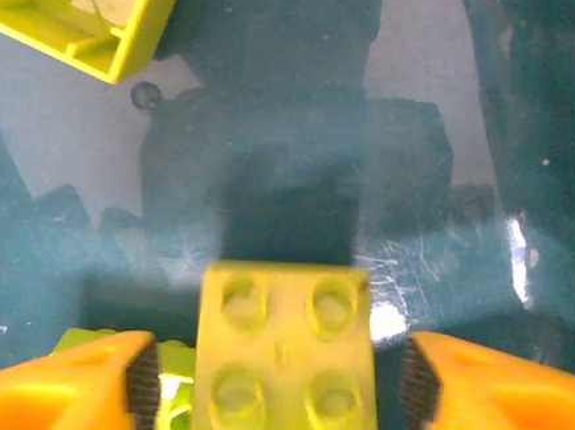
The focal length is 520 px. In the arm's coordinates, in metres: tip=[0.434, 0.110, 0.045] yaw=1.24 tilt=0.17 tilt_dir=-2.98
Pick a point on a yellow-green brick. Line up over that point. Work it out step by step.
Yellow-green brick: pixel (281, 324)
Going straight down, the gripper lands at: (281, 355)
Offset right in the image ≈ 0.000 m
Offset up in the image ≈ 0.004 m
Image right, in the arm's axes = (cos(yaw), sin(yaw)) = (cos(1.24), sin(1.24)) = (0.325, 0.946)
Image up, in the arm's axes = (-sin(yaw), cos(yaw)) = (-0.946, 0.325)
Move = offset right · image right + offset up · image up = 0.000 · (0.325, 0.946) + 0.004 · (-0.946, 0.325) = (-0.004, 0.001) m
Goal = tip + move = (0.434, 0.110) + (-0.004, 0.001) = (0.430, 0.111) m
Distance to move = √((-0.004)² + 0.001²) = 0.004 m
Lined up before the move (within 0.02 m)? 0.004 < 0.02, so yes
